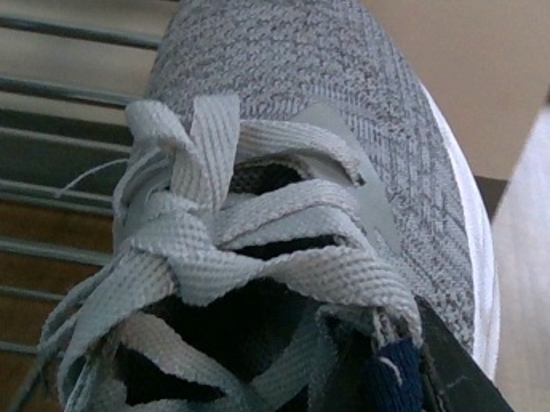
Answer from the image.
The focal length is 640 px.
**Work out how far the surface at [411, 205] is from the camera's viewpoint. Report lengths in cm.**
About 12.8 cm

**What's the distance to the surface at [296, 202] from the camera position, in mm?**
About 98 mm

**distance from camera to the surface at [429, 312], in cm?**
About 8.2 cm

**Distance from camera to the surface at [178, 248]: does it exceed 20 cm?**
No

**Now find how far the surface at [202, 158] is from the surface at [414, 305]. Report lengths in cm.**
About 3.9 cm

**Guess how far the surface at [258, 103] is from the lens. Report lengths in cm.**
About 15.0 cm

